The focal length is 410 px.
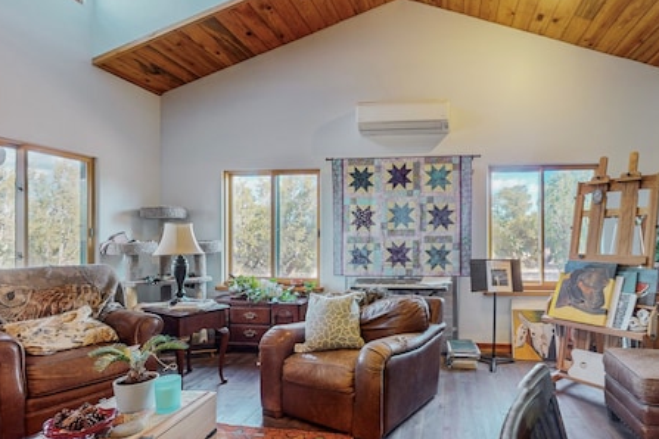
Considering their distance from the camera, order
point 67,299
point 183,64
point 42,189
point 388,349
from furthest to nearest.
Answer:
point 183,64 > point 42,189 > point 67,299 > point 388,349

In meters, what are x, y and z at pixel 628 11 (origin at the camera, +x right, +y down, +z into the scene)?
(2.47, -1.71, 3.23)

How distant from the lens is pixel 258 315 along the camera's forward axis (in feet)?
14.0

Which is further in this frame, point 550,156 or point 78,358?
point 550,156

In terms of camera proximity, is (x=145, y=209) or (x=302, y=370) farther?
(x=145, y=209)

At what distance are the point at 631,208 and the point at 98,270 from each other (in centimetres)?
437

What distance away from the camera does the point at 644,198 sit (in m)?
3.76

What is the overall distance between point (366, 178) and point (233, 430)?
2.80 metres

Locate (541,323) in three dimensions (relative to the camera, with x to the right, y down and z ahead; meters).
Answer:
(2.16, 1.06, 3.95)

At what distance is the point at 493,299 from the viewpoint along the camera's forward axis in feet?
13.7

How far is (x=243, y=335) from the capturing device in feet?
14.2

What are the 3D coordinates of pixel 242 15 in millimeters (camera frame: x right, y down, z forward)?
(-804, -1939, 4127)

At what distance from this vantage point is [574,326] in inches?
121

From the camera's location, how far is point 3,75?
139 inches

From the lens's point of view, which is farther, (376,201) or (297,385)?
(376,201)

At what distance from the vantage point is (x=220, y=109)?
5.02 meters

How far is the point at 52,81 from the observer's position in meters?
3.92

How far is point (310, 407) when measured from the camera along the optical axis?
2647 millimetres

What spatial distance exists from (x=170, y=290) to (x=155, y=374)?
2.98 meters

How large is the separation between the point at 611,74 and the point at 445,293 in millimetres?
2805

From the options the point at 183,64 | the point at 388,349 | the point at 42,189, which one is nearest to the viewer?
the point at 388,349

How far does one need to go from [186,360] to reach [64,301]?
3.98 feet

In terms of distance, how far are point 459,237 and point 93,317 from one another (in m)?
3.38
